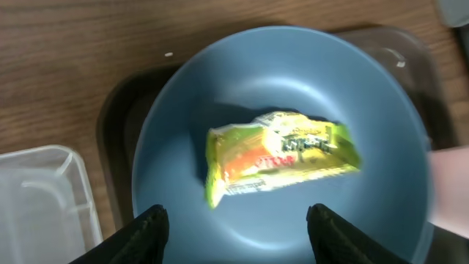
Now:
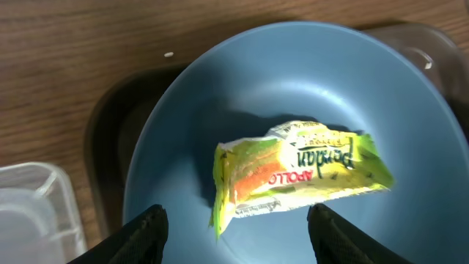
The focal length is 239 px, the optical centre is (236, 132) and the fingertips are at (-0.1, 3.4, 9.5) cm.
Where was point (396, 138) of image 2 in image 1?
[367, 127]
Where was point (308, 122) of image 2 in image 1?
[290, 113]
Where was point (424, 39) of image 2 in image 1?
[396, 40]
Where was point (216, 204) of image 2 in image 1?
[209, 181]
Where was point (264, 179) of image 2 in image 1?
[251, 162]
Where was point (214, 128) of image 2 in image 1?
[207, 116]
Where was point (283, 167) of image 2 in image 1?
[268, 152]
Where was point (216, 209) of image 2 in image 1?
[209, 186]
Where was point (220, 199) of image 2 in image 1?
[212, 177]
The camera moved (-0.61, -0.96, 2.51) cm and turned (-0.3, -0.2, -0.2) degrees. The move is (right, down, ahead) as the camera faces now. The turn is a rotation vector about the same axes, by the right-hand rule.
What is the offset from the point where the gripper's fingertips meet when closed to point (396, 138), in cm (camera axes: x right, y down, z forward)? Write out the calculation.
In image 1: (367, 127)
Lens distortion: small
With the camera's turn undone = (367, 127) rotated by (0.3, 0.2, 0.2) degrees = (368, 126)
Disparity in x = 368 - 396 = -28 px
Pixels from centre = 368 - 236 = 132 px
Depth = (focal length * move right - pixels from centre * move ahead) / disparity = (239 * (-0.61) - 132 * 2.51) / (-28) = (-145.79 - 331.32) / (-28) = -477.11 / (-28) = 17.0 cm
Right of the camera = (x - centre x) * depth / focal length = (396 - 236) * 17.0 / 239 = 11.4 cm
Down from the camera = (y - centre y) * depth / focal length = (138 - 132) * 17.0 / 239 = 0.4 cm
From the fingertips = (right, down, depth) - fingertips = (11.4, 0.4, 17.0) - (-0.1, 3.4, 9.5) = (11.5, -3.0, 7.5) cm
Would the fingertips close on that exact spot? no
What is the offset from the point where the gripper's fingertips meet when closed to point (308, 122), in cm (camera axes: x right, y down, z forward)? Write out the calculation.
In image 1: (290, 113)
Lens distortion: small
With the camera's turn undone = (290, 113) rotated by (0.3, 0.2, 0.2) degrees = (291, 112)
Disparity in x = 291 - 308 = -17 px
Pixels from centre = 291 - 236 = 55 px
Depth = (focal length * move right - pixels from centre * move ahead) / disparity = (239 * (-0.61) - 55 * 2.51) / (-17) = (-145.79 - 138.05) / (-17) = -283.84 / (-17) = 16.7 cm
Right of the camera = (x - centre x) * depth / focal length = (308 - 236) * 16.7 / 239 = 5.0 cm
Down from the camera = (y - centre y) * depth / focal length = (122 - 132) * 16.7 / 239 = -0.7 cm
From the fingertips = (right, down, depth) - fingertips = (5.0, -0.7, 16.7) - (-0.1, 3.4, 9.5) = (5.1, -4.1, 7.2) cm
Would the fingertips close on that exact spot? no
